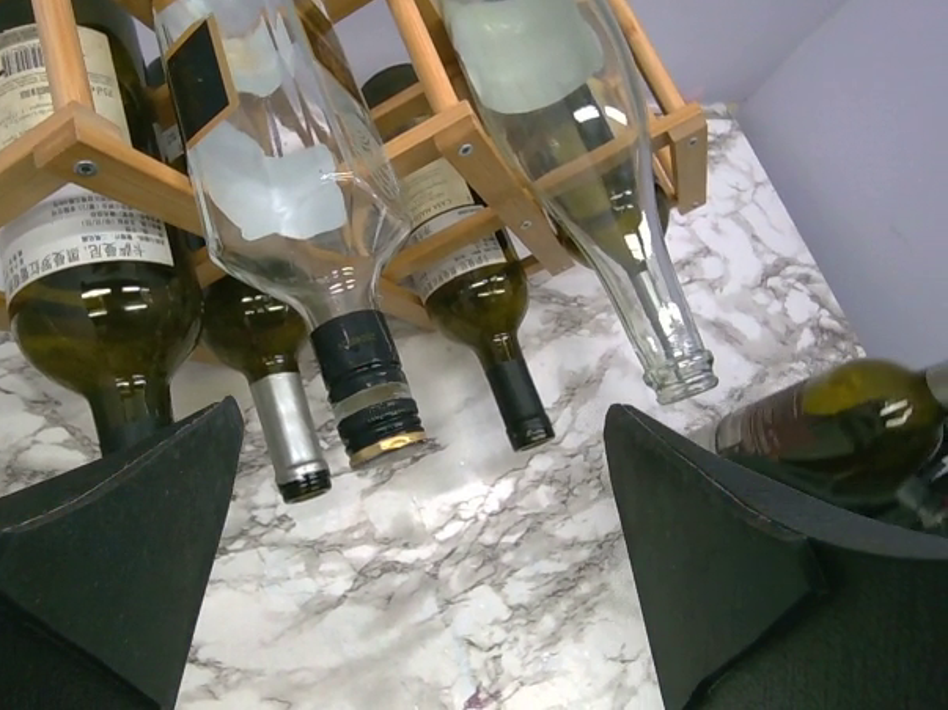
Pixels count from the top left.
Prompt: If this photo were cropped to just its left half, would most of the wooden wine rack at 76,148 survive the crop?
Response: yes

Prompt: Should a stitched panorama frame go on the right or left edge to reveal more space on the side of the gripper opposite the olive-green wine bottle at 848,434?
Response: left

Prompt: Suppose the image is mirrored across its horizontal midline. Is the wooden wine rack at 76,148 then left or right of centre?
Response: left

